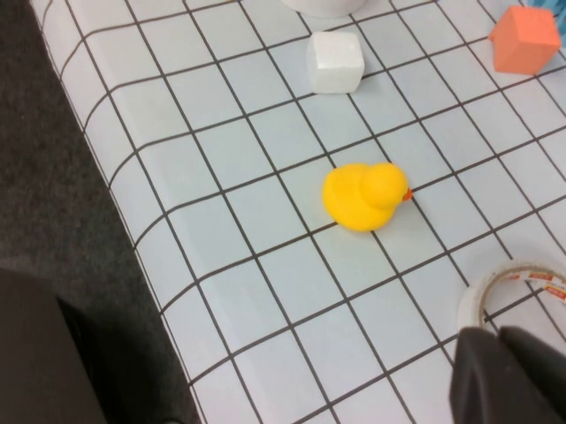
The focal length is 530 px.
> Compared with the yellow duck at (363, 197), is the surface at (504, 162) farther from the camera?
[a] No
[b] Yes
b
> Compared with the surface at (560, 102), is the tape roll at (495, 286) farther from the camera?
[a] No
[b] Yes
a
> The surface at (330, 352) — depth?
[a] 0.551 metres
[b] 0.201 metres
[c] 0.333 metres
c
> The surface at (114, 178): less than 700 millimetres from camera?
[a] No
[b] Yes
b
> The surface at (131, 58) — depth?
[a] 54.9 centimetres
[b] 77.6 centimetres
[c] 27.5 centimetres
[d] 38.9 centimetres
d
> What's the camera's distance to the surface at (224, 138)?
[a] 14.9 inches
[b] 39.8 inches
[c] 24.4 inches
a
